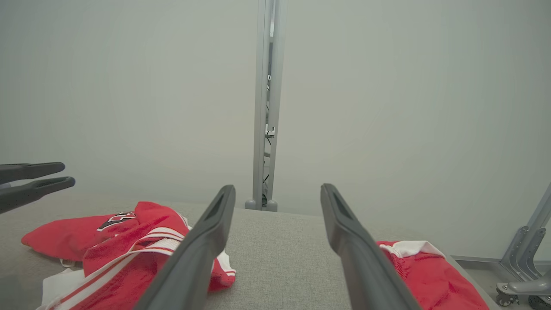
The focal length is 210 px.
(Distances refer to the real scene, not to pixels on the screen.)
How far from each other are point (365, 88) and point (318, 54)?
0.165 meters

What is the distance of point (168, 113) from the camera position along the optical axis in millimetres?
645

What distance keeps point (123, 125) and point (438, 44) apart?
95.0 centimetres

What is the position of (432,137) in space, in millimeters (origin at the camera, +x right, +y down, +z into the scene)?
(485, -109, 641)

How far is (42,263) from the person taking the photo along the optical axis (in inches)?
10.18

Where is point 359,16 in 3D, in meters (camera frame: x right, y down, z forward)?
(0.224, -0.414, 0.547)

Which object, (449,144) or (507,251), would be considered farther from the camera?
(507,251)

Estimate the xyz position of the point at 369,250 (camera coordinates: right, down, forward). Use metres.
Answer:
(0.031, 0.025, 0.069)

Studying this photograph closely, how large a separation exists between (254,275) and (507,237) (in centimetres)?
101.1

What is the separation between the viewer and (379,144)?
0.657 m

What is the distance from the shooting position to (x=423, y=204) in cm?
71.5

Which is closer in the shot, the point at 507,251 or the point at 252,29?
the point at 252,29

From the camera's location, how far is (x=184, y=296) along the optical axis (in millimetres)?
56

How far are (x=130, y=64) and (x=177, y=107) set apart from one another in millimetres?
175

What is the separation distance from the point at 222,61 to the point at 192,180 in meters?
0.382

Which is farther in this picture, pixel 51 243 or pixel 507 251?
pixel 507 251

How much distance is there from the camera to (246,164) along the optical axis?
0.694 metres

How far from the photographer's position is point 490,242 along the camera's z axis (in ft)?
2.470

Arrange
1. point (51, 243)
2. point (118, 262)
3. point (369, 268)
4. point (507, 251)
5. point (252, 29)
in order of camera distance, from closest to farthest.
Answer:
point (369, 268), point (118, 262), point (51, 243), point (252, 29), point (507, 251)

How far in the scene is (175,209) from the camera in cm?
42.8

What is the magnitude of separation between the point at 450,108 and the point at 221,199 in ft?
2.542

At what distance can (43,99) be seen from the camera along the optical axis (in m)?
0.634

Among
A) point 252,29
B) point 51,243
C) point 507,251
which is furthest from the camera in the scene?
point 507,251
